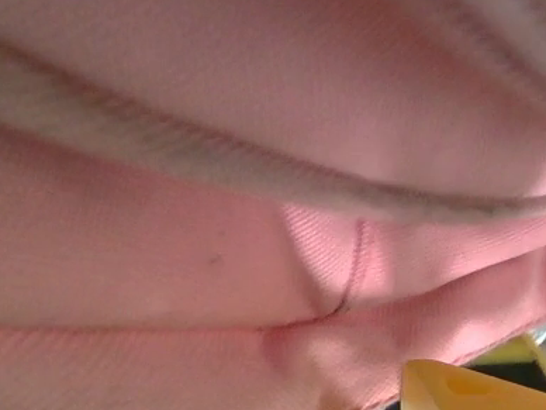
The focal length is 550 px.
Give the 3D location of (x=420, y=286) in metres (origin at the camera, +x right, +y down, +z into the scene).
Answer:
(0.026, 0.014, 0.097)

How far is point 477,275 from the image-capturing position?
11.2 centimetres

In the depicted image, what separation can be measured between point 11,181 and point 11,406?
2.5cm

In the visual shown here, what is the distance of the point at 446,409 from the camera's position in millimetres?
73

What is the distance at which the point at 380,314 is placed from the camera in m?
0.097

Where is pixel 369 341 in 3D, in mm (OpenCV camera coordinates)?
(17, 23, 94)

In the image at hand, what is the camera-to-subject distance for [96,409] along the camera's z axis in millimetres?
65

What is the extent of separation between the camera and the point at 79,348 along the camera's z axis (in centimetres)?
6.4

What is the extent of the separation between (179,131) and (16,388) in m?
0.033

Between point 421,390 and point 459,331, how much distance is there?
3.1cm

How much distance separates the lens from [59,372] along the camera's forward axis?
0.204ft

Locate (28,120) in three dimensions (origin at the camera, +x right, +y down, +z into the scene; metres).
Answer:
(-0.023, -0.008, 0.051)

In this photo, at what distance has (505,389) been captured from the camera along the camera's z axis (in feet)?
0.253

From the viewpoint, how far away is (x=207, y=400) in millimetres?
74

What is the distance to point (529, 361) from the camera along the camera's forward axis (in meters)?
0.134
